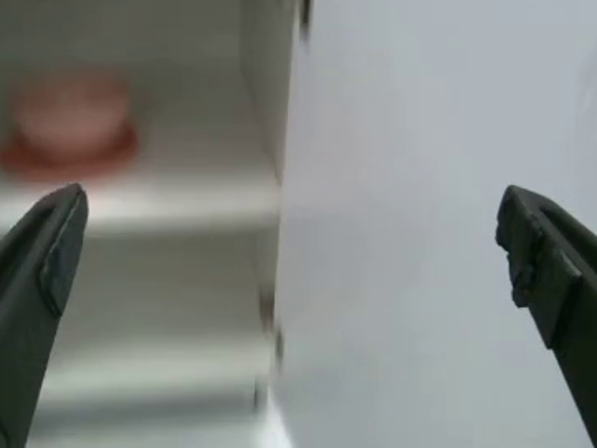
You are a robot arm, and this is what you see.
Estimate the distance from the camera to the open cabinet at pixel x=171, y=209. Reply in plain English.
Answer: About 0.572 metres from the camera.
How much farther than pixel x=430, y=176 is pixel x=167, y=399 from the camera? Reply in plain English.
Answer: 0.486 metres farther.
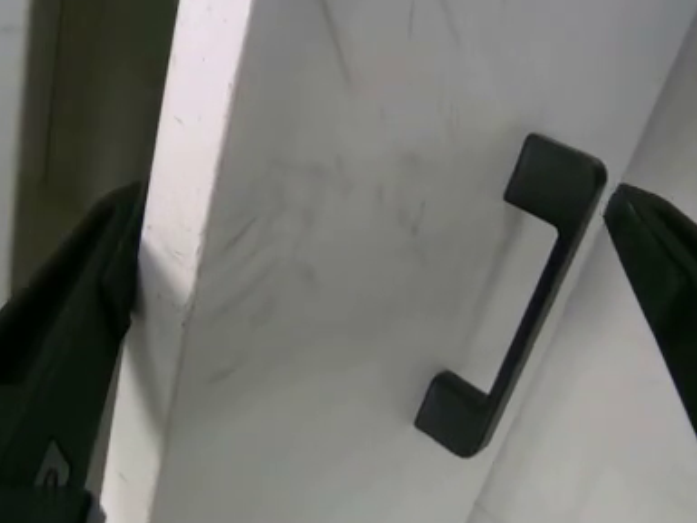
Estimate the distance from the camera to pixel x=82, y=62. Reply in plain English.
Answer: About 0.143 metres from the camera.
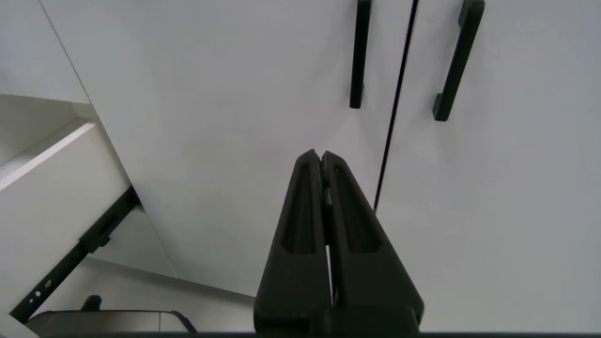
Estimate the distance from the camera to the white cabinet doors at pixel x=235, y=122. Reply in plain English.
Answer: About 0.355 metres from the camera.
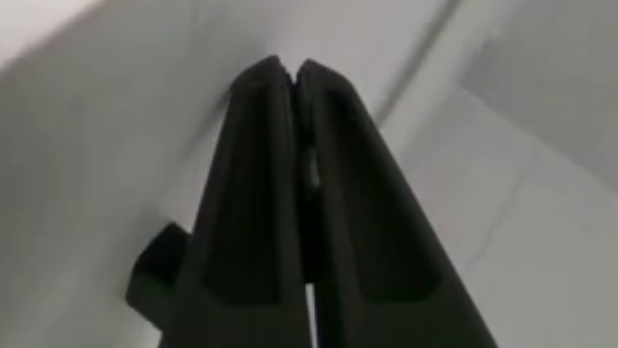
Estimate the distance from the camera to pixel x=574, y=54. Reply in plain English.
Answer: About 1.094 metres from the camera.
